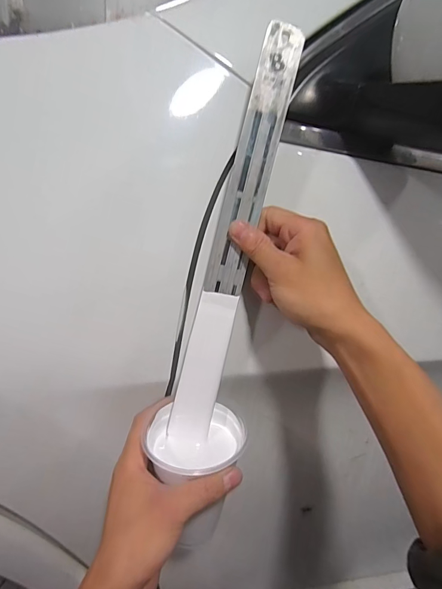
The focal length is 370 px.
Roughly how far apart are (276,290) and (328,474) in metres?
0.294

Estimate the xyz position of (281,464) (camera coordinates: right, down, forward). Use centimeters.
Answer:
(7.0, 19.6, 43.0)

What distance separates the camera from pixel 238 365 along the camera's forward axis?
0.344 metres

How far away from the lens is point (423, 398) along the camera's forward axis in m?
0.246

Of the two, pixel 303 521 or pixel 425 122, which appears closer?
pixel 425 122

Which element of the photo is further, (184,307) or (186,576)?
(186,576)

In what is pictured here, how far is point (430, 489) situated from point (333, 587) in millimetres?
479

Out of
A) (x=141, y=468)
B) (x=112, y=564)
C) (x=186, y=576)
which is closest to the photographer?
(x=112, y=564)

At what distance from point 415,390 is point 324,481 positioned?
26.7 centimetres

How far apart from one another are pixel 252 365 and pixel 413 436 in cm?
14.5

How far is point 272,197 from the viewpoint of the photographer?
1.141ft

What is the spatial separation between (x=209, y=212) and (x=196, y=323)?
9.7 centimetres

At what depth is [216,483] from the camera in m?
0.282

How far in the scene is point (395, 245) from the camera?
14.48 inches

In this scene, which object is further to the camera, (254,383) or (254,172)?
(254,383)

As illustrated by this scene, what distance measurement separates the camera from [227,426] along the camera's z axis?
0.344 metres

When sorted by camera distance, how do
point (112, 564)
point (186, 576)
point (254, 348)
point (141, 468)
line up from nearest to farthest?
point (112, 564)
point (141, 468)
point (254, 348)
point (186, 576)

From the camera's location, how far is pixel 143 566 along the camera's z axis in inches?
9.90

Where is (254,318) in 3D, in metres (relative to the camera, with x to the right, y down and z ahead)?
(0.030, 0.022, 0.342)

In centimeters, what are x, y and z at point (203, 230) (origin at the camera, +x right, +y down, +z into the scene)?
(-1.5, -5.6, 32.6)

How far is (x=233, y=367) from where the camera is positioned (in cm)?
34.2

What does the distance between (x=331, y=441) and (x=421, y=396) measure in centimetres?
20.6

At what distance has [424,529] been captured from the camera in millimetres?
248
